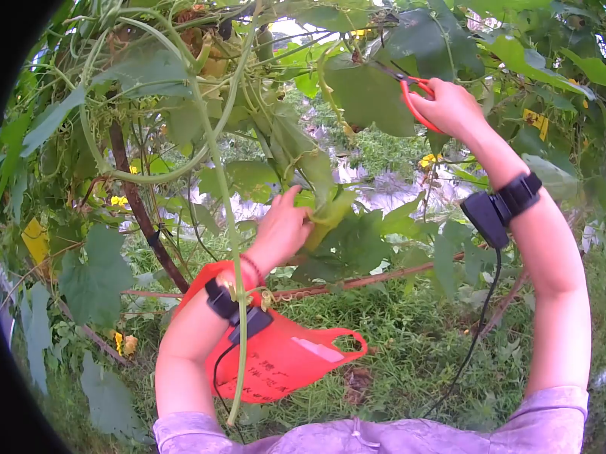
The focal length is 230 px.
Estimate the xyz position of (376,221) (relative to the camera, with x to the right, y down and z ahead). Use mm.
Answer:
(163, -12, 501)

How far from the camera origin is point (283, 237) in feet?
1.05

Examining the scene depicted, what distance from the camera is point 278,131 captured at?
406 millimetres

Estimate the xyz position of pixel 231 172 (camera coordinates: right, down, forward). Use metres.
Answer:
(-0.188, -0.137, 0.570)

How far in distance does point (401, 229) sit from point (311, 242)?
0.939 feet

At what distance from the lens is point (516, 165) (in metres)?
0.15

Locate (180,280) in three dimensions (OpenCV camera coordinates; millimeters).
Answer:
(-318, 136, 528)

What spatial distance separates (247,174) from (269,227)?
31.1 cm

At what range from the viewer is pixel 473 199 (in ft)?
0.65

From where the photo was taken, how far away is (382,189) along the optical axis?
8.799 ft

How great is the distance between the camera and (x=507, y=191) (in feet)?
0.54

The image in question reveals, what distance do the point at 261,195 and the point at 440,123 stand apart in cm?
57.0

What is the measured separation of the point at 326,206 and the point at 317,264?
0.16 m

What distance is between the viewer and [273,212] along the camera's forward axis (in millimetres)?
357

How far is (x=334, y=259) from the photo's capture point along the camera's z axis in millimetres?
550

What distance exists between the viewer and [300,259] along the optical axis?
517 mm
